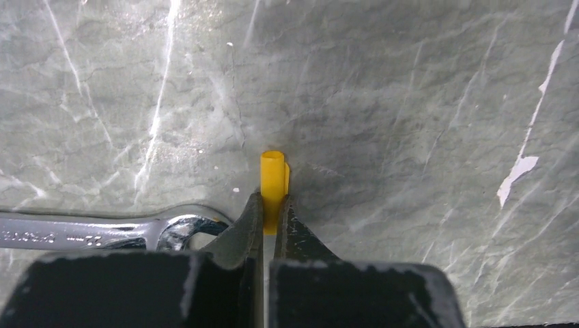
Q: If I'm looking through this camera, how far away is the spot at pixel x=81, y=39? (Unit: mm)
A: 116 millimeters
Q: Estimate the distance between the camera and the spot at pixel x=401, y=42. (Unit: mm)
A: 127 millimeters
Q: i need the depth for the spot at pixel x=414, y=52
(Unit: mm)
A: 129 millimeters
Q: The spot at pixel x=402, y=186 — depth? (Unit: mm)
A: 156 millimeters
Q: Quick sanity check: the spot at pixel x=416, y=62 more than 200 millimeters out from the camera? Return a boolean.
A: false
